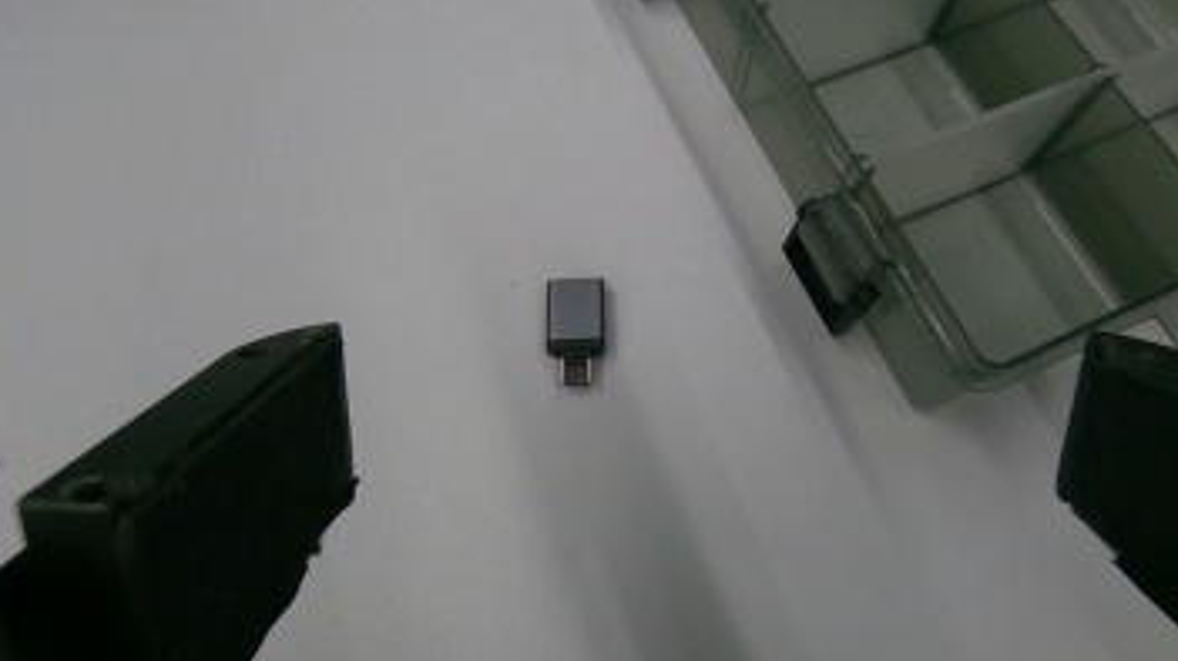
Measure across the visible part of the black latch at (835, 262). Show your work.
Real size ≈ 2.8 cm
Endpoints: (806, 203), (862, 314)
Size in pixels = √((862 - 806)² + (314 - 203)²) = 124 px
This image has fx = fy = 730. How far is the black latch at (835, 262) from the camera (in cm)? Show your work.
Depth = focal length · real size / size in pixels = 730 · 2.8 / 124 = 16.5 cm
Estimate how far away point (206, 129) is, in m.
0.210
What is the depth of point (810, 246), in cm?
16.8
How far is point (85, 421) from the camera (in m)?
0.178
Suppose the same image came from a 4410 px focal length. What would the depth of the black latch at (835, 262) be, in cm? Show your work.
Depth = focal length · real size / size in pixels = 4410 · 2.8 / 124 = 99.6 cm
